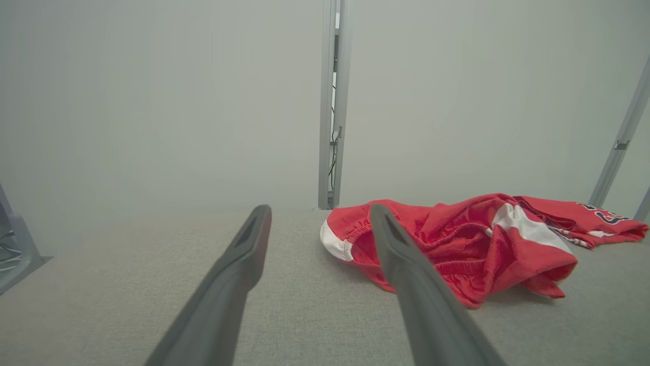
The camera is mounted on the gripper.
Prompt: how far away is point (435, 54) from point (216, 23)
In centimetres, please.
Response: 57.1 cm.

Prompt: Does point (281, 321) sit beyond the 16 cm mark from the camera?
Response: Yep.

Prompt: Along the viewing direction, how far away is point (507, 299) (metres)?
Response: 0.283 m.

